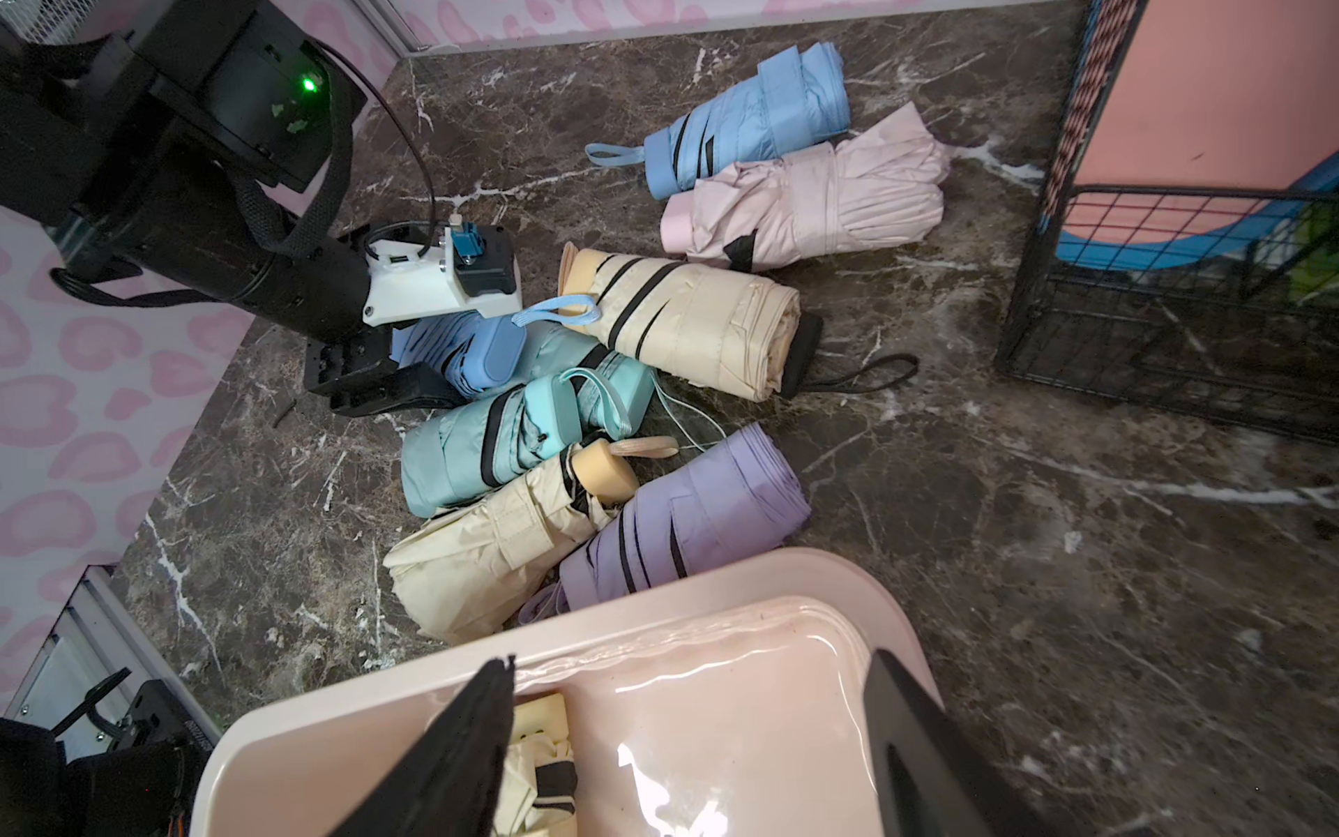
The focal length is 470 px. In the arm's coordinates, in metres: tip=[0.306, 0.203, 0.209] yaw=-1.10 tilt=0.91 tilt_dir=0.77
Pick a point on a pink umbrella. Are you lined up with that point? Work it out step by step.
Pink umbrella: at (858, 196)
Spot straight below the gripper: (796, 654)
Offset right in the image ≈ 0.065 m
Offset up in the image ≈ 0.238 m
Image right, in the arm's axes = (cos(yaw), sin(yaw)) = (cos(-1.10), sin(-1.10)) = (0.454, -0.891)
Image up, in the arm's axes = (-sin(yaw), cos(yaw)) = (0.891, 0.454)
Move = offset right × image right + offset up × image up = 0.065 × (0.454, -0.891) + 0.238 × (0.891, 0.454) = (0.242, 0.050) m
Target = tip + move = (0.306, 0.203) + (0.242, 0.050) = (0.548, 0.253) m
Length of the move = √(0.242² + 0.050²) = 0.247 m
Lined up (within 0.02 m)? 0.247 ≥ 0.02, so no
